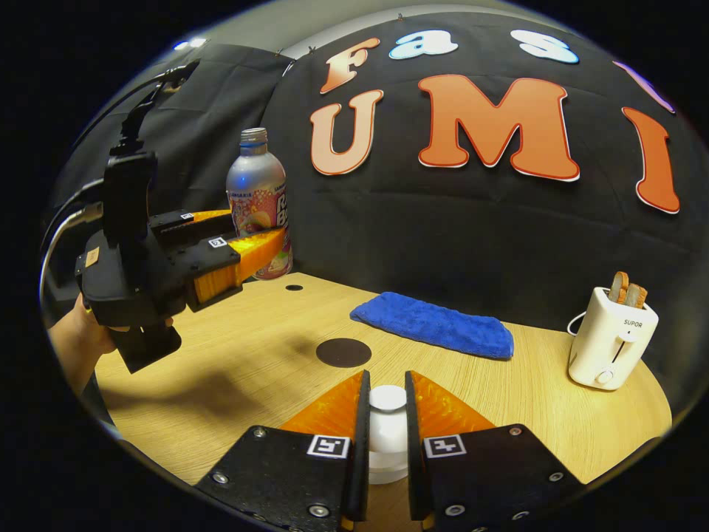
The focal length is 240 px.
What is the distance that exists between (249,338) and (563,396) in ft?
1.99

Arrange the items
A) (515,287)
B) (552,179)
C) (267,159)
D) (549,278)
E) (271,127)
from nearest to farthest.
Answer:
(267,159) < (552,179) < (549,278) < (515,287) < (271,127)

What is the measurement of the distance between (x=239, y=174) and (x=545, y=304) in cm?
64.4

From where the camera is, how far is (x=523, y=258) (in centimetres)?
43.4

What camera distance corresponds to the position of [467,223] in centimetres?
50.5

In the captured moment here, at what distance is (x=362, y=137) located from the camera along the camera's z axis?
0.62 meters

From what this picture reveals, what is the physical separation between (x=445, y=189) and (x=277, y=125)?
86.0 cm

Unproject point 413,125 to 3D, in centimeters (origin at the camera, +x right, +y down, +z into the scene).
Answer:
(14.3, -43.2, 51.6)

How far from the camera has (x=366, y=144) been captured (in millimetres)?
619

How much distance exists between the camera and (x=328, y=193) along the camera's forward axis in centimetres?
75.8

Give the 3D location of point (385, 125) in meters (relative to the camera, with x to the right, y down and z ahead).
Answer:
(0.075, -0.462, 0.566)

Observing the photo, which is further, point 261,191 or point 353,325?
point 353,325

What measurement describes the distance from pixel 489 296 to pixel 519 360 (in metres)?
0.21

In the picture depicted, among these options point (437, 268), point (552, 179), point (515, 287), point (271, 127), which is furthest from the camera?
point (271, 127)

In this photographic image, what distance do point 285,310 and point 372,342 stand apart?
25.9 centimetres

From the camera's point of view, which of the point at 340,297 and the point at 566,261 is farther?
the point at 340,297

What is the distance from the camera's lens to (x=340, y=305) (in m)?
0.64

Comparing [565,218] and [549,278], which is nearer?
[565,218]

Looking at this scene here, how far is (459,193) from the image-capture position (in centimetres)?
49.7

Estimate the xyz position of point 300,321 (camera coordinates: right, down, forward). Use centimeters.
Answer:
(-13.1, 14.6, 53.6)

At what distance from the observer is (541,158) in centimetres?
33.2

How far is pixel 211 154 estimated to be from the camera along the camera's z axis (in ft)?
2.65

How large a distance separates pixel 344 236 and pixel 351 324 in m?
0.35
